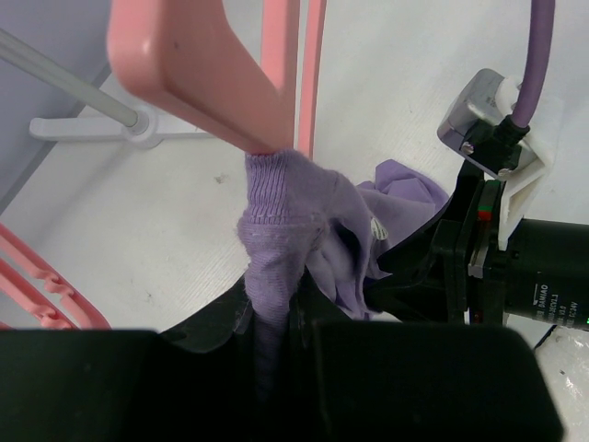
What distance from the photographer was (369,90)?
48.3 cm

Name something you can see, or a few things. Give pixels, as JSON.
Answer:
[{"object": "hanger", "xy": [198, 69]}]

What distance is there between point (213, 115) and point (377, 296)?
222 mm

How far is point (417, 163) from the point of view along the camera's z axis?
46.2cm

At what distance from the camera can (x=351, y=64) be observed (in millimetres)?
491

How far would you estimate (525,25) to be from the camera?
1.496ft

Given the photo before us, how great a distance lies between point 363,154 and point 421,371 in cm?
46.5

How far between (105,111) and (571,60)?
22.91 inches

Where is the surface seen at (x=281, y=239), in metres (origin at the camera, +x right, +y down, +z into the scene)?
(-0.003, 0.004, 0.096)

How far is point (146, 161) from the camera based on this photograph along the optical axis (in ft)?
1.746

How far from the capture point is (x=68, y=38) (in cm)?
51.1

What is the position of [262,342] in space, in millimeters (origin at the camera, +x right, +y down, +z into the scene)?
(-7, 31, 96)

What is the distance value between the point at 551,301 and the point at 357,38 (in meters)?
0.437

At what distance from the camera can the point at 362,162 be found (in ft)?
1.556

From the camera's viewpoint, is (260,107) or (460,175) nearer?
(260,107)

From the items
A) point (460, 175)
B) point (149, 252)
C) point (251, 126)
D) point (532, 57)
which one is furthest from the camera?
point (149, 252)

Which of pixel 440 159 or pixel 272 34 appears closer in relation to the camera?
pixel 272 34

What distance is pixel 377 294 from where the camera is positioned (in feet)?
0.849
